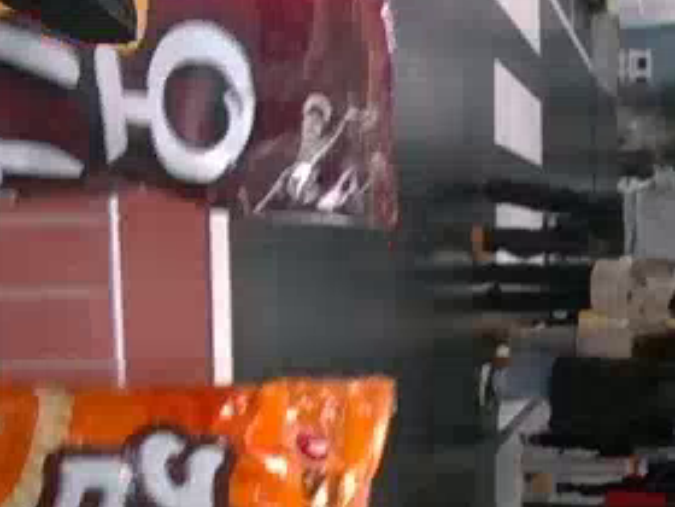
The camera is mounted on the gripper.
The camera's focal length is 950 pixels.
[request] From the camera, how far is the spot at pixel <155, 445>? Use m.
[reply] 0.31 m
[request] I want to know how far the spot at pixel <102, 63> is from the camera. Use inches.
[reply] 12 in
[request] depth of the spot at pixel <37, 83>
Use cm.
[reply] 29 cm
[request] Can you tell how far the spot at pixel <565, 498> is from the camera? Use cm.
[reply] 508 cm
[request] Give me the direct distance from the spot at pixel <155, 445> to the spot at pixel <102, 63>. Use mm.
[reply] 118 mm
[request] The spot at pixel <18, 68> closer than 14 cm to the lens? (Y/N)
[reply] N
